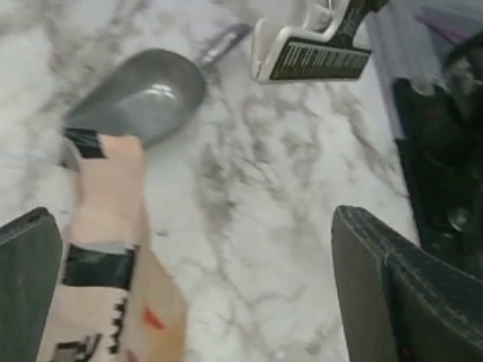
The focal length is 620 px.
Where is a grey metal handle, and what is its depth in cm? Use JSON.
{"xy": [226, 41], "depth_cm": 66.7}
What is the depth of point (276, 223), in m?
0.543
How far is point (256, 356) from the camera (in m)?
0.463
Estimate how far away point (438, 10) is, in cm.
84.6
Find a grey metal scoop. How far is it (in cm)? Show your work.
Position in the image: (146, 101)
Edge pixels: (138, 53), (192, 114)
Apparent size = √((192 - 138)² + (114 - 53)²) = 81 px
Physical size ≈ 7.5 cm
Depth = focal length · physical size / apparent size = 620 · 7.5 / 81 = 57.4 cm
